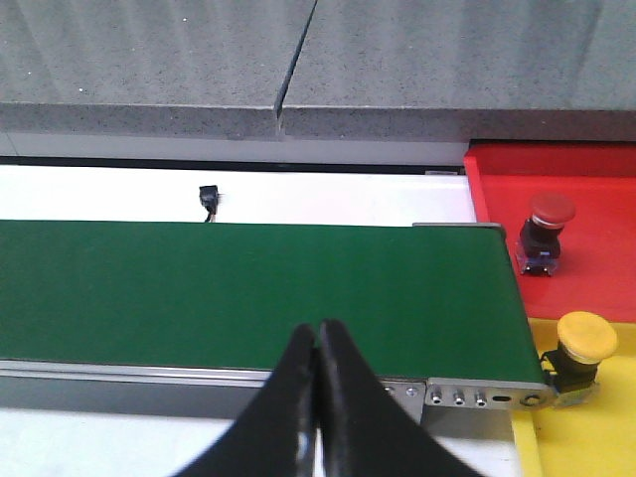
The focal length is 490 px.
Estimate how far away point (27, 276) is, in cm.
41.1
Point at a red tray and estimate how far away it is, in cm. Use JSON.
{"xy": [594, 277], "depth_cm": 46.3}
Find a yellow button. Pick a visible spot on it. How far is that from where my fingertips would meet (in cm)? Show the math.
Where the fingertips would meet: at (327, 361), depth ≈ 11.7 cm
Yellow button: at (588, 338), depth ≈ 33.0 cm
Forward = object depth - fingertip depth = 33.0 - 11.7 = 21.3 cm
Right of the fingertips ≈ 18.0 cm
Down from the fingertips ≈ 4.2 cm
Total distance = sqrt(forward^2 + right^2 + down^2) = sqrt(21.3^2 + 18.0^2 + 4.2^2) = 28.2 cm
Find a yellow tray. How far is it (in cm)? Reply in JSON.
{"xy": [586, 439], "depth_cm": 35.6}
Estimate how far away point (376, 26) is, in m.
0.713
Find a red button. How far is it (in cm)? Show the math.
Pixel: (553, 208)
Edge pixels: (532, 208), (574, 208)
Apparent size = 574 - 532 = 42 px
Real size ≈ 3.5 cm
Depth = focal length * real size / apparent size = 490 * 3.5 / 42 = 40.8 cm
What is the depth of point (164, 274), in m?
0.402
